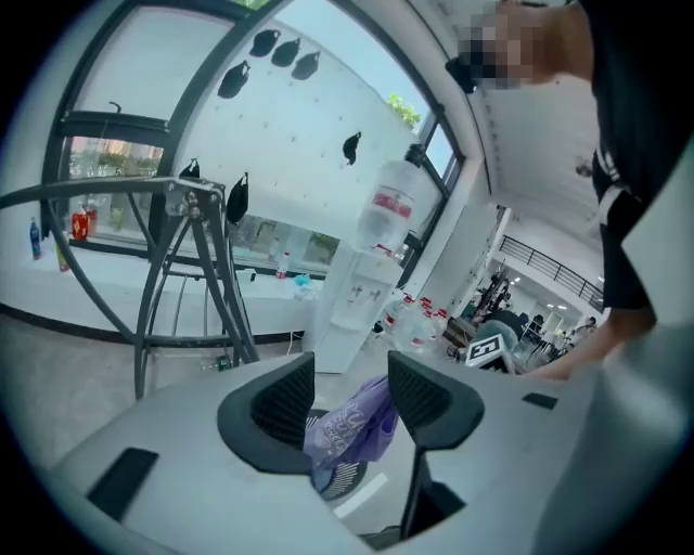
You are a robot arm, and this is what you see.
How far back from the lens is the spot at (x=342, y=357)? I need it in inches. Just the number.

38.0

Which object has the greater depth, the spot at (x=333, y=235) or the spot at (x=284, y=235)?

spot at (x=333, y=235)

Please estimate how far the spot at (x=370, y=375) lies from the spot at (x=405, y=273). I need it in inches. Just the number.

61.6

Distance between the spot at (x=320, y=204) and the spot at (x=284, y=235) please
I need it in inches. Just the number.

13.9

